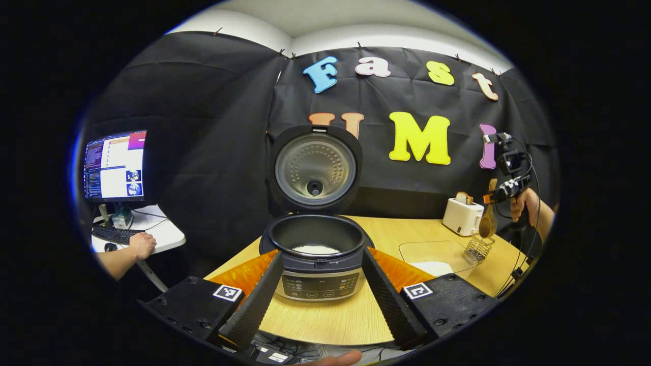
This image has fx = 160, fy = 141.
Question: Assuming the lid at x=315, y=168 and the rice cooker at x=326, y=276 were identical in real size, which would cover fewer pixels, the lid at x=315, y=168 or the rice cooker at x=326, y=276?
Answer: The lid

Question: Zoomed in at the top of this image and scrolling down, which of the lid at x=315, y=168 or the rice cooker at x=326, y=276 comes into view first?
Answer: The lid

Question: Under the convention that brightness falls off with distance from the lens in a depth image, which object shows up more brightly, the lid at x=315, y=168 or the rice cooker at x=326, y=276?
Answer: The rice cooker

